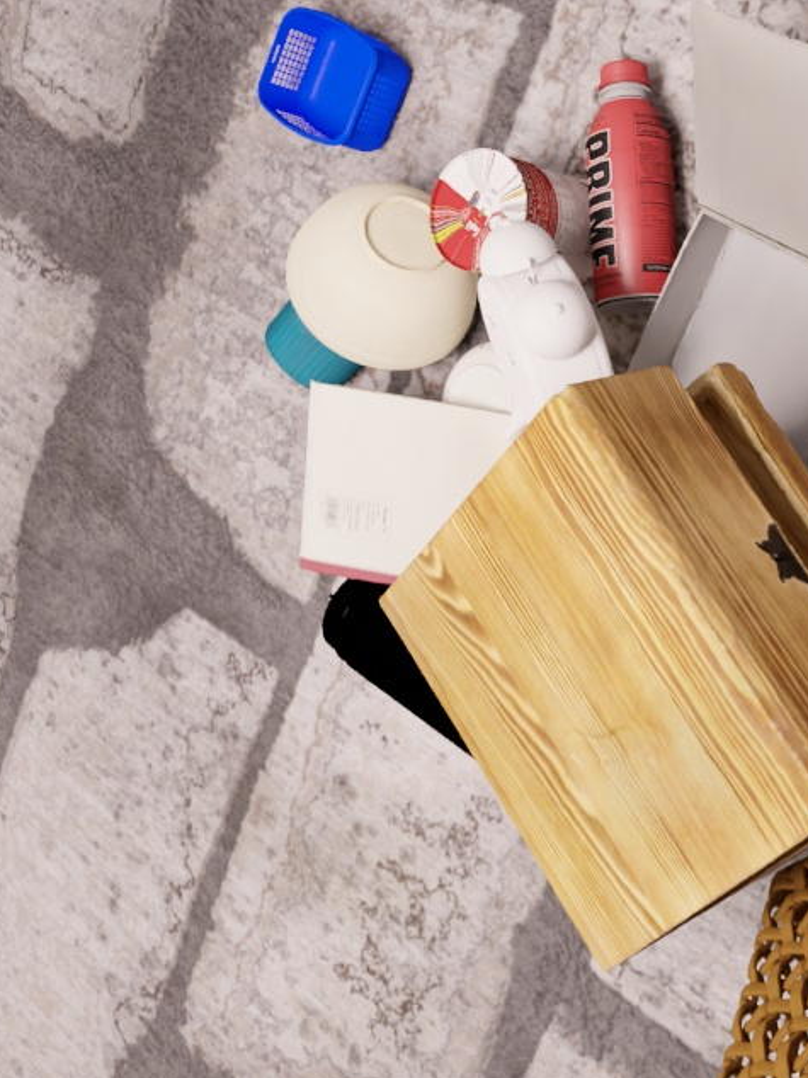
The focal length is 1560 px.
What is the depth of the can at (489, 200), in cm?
114.6
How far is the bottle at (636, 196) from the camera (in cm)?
112.8
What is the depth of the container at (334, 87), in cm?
128.0
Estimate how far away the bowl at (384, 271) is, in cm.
118.2
